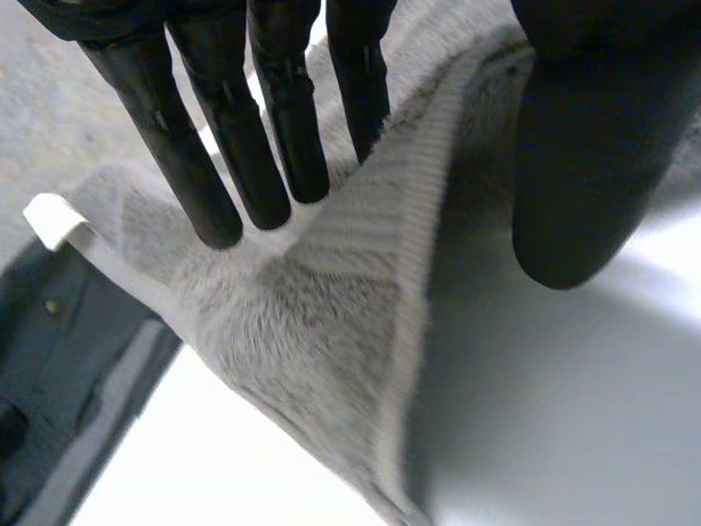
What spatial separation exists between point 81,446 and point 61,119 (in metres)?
0.486

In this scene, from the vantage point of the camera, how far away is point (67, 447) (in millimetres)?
260

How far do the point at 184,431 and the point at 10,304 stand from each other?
24.4cm

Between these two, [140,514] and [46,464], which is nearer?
[140,514]

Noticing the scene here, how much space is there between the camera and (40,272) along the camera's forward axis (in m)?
0.355

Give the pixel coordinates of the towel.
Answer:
(319,330)

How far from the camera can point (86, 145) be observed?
1.946 feet

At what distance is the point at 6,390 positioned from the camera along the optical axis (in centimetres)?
34.0

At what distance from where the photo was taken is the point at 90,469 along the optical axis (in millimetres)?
231

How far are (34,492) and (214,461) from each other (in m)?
0.140

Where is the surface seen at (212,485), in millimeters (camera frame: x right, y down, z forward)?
(-57, 92, 183)

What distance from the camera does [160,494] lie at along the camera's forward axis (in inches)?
7.57

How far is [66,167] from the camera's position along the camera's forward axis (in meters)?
0.589

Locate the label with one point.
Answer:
[56,221]

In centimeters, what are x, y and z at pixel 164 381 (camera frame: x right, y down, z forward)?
(-10.1, 6.4, 24.2)

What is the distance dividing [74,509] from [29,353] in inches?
7.09

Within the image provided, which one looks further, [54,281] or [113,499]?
[54,281]

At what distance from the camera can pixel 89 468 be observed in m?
0.231

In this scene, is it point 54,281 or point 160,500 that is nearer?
point 160,500
